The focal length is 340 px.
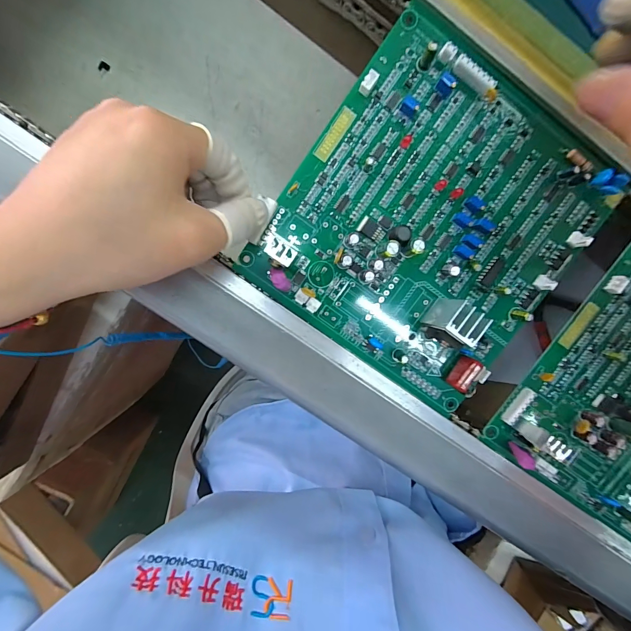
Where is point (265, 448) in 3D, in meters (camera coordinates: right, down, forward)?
(-0.051, 0.136, 0.340)

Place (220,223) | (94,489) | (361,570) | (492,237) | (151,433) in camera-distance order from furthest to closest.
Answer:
1. (151,433)
2. (94,489)
3. (492,237)
4. (361,570)
5. (220,223)

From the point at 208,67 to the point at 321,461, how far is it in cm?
37.0

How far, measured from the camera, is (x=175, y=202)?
145 mm

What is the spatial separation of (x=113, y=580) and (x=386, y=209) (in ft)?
0.784

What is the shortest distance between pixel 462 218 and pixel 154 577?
257mm

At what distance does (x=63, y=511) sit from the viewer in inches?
23.75

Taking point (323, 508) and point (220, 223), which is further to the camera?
point (323, 508)

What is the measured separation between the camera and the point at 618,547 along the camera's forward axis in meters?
0.242

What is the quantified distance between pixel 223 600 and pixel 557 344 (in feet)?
0.824

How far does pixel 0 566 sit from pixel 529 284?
34.9cm

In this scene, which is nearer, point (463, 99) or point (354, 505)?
point (463, 99)

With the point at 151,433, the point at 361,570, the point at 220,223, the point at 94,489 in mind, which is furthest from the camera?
the point at 151,433

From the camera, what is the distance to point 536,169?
0.717 feet

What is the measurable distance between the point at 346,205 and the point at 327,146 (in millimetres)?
36

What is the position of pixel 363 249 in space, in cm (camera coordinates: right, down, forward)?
(3.0, -4.1, 21.8)

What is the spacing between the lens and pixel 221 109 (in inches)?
11.94

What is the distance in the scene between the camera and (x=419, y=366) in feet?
0.749

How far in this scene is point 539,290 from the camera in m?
0.224

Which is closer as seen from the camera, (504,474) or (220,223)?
(220,223)

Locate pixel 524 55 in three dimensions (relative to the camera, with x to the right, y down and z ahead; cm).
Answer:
(12.5, -15.5, 21.0)

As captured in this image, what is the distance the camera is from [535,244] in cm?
22.3

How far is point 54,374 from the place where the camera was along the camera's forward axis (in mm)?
417
